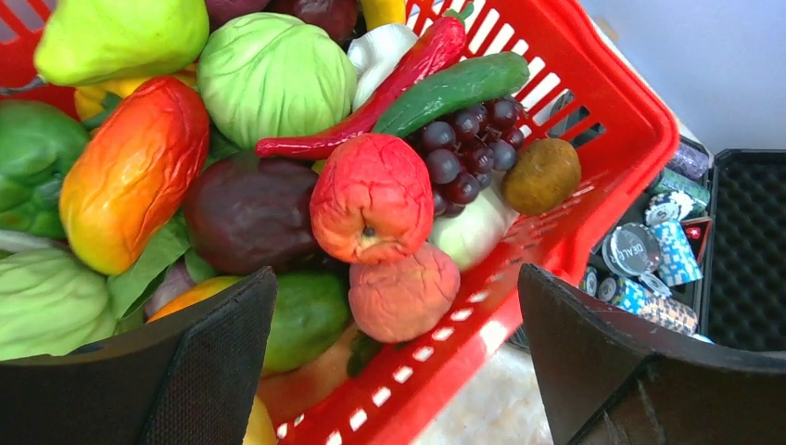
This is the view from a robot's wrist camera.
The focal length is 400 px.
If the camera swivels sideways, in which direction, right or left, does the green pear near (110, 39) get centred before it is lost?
Left

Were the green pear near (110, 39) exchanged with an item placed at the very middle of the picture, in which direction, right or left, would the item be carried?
Left

